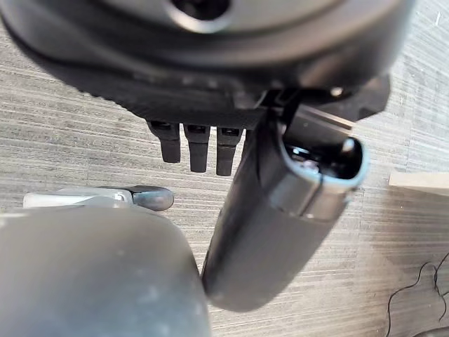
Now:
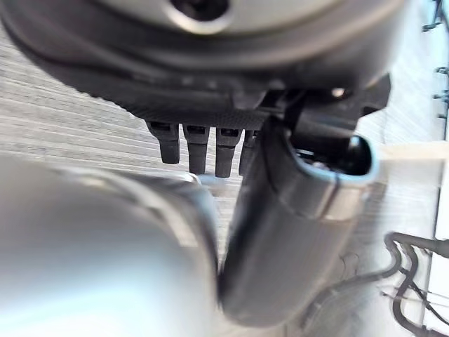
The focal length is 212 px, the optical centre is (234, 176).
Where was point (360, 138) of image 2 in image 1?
on the gripper
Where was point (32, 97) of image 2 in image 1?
[139, 165]
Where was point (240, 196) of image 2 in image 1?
on the gripper
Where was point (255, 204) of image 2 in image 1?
on the gripper
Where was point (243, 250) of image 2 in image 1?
on the gripper
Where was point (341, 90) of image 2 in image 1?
on the gripper
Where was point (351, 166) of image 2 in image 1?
on the gripper
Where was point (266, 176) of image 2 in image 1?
on the gripper
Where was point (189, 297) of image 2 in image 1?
out of view
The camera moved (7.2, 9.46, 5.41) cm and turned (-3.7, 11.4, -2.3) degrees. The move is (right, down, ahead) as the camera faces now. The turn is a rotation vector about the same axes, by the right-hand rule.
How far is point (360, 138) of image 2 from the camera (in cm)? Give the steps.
Same point in image 1: it moves with the camera, so can't triangulate
Depth by eye ≈ 5.7 cm
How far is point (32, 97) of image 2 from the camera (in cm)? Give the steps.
Same point in image 1: (139, 165)
Lens distortion: small
With the camera's turn undone = (139, 165) rotated by (3.7, -11.4, 2.3) degrees = (83, 144)
Disparity in x = 83 − 32 = 51 px
Pixels from centre = 83 − 234 = -151 px
Depth = (focal length × move right − pixels from centre × move ahead) / disparity = (212 × 7.2 − (-151) × 5.41) / 51 = (1526.4 − (-816.91)) / 51 = 2343.31 / 51 = 45.9 cm
